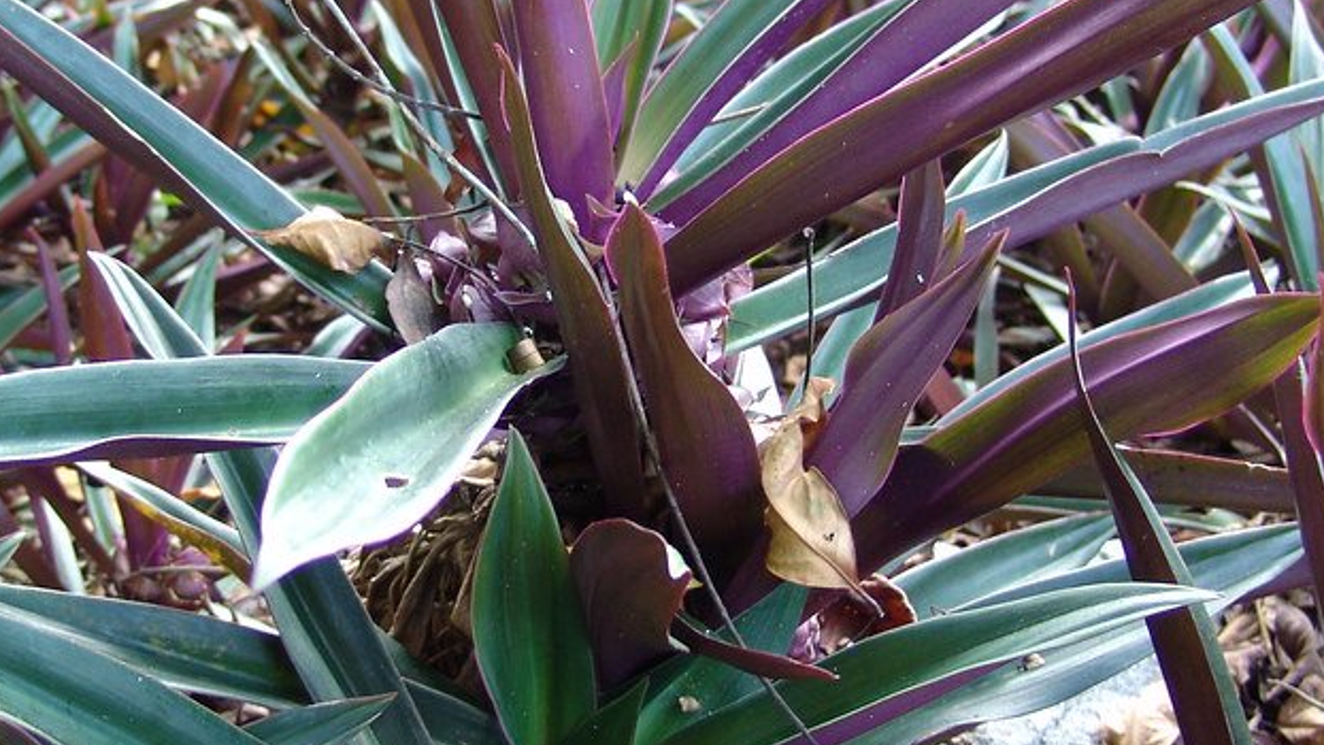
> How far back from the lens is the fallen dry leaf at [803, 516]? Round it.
approx. 57 cm
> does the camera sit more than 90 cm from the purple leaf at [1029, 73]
nope
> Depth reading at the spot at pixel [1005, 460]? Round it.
approx. 61 cm
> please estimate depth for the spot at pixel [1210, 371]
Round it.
approx. 60 cm
